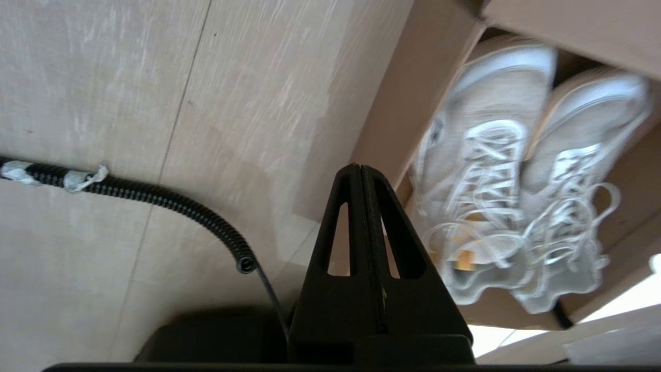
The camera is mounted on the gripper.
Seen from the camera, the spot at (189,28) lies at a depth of 30.1 centimeters.
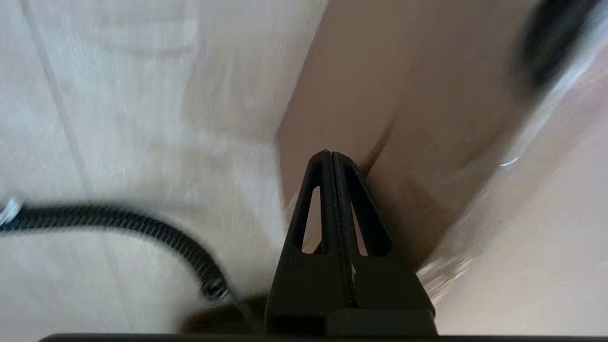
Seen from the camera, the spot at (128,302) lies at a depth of 46.5 centimeters.
